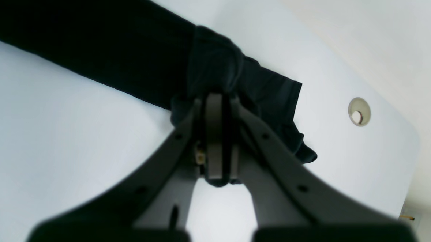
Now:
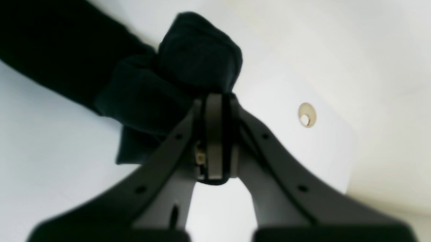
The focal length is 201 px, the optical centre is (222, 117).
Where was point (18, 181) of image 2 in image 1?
[64, 175]
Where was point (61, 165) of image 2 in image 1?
[103, 161]
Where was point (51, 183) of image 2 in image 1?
[94, 178]
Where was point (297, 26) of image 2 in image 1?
[353, 7]
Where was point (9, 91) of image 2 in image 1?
[54, 85]
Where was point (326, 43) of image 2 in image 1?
[388, 27]
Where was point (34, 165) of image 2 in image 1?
[79, 160]
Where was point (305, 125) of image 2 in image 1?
[356, 123]
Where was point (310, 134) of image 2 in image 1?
[362, 133]
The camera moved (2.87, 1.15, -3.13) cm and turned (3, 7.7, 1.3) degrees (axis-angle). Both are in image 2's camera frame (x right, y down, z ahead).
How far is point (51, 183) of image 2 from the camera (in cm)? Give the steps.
In image 1: (94, 178)
Lens distortion: small
Without the rotation = (94, 178) rotated by (-3, -7.7, -1.3) degrees = (51, 200)
Parallax in y = 200 - 183 = 17 px
Pixels from centre = 200 - 117 = 83 px
Depth = (focal length × move down - pixels from centre × move ahead) / parallax = (201 × 1.15 - 83 × (-3.13)) / 17 = (231.15 - (-259.79)) / 17 = 490.94 / 17 = 28.9 cm
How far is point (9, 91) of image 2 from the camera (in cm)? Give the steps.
In image 1: (54, 85)
Lens distortion: small
Without the rotation = (54, 85) rotated by (-3, -7.7, -1.3) degrees = (3, 97)
Parallax in x = 3 - 9 = -6 px, too small to triangulate
Estimated depth ≈ 28.5 cm
